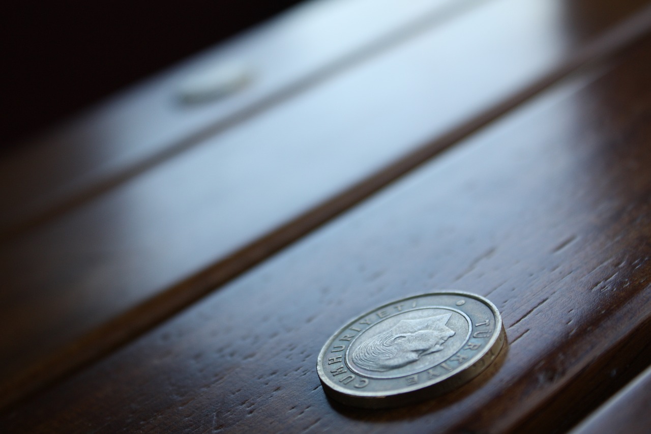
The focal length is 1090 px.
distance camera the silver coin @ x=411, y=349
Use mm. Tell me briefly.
Roughly 146 millimetres from the viewpoint.
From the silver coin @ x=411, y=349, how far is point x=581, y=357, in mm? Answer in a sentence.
They're about 23 millimetres apart.
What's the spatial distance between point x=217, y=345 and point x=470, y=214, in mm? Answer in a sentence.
That's roughly 48 millimetres.
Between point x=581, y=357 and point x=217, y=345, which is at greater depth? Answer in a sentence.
Point x=217, y=345 lies farther out.
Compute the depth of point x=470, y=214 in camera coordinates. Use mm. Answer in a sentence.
I'd say 185 millimetres.
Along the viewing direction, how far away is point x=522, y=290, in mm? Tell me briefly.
Roughly 154 millimetres.
